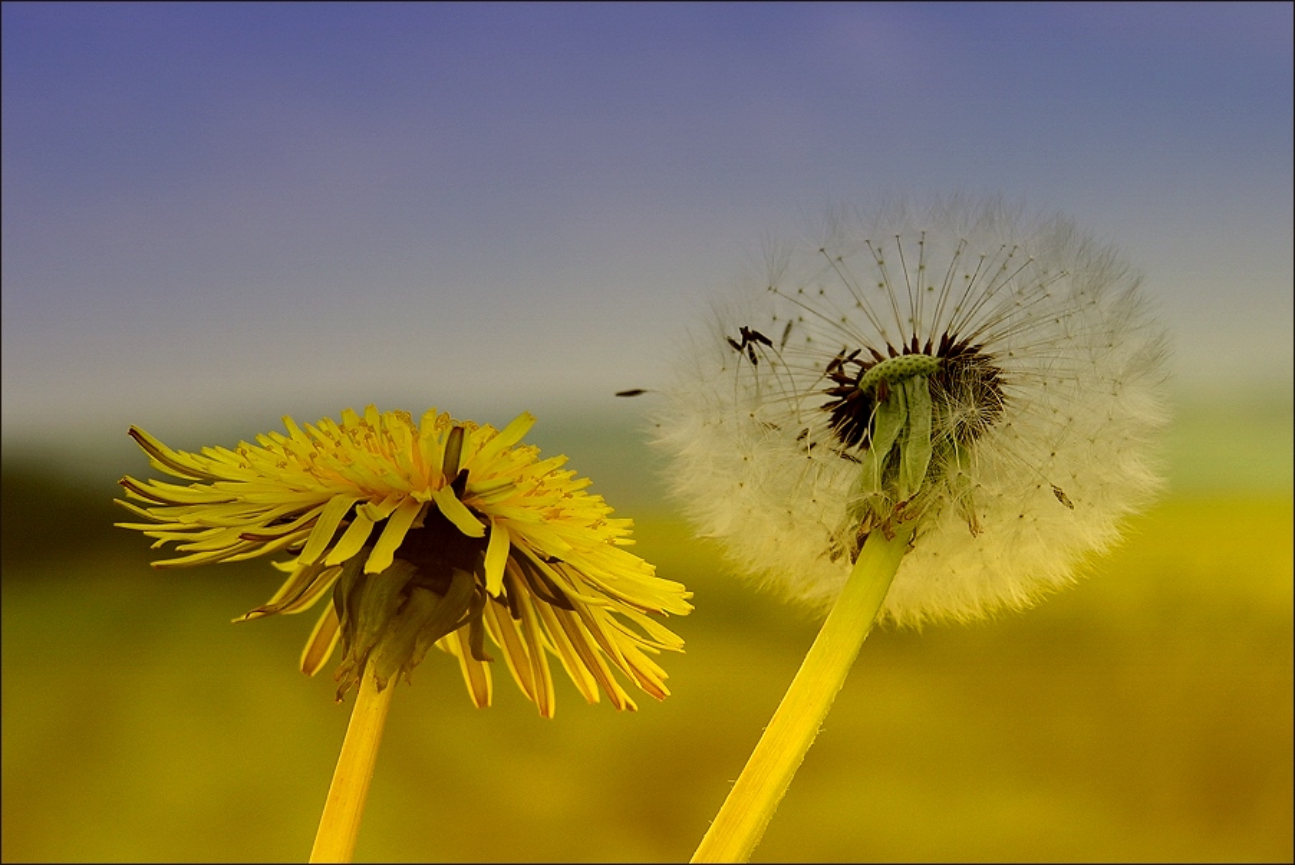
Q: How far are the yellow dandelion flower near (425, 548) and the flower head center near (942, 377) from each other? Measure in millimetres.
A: 44 millimetres
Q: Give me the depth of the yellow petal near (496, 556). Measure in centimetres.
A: 10.3 centimetres
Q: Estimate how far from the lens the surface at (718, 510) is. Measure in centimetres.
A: 13.5 centimetres
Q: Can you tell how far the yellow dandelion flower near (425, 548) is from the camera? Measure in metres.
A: 0.106 metres
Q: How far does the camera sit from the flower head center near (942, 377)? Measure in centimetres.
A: 12.3 centimetres
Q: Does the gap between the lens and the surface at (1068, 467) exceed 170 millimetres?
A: No
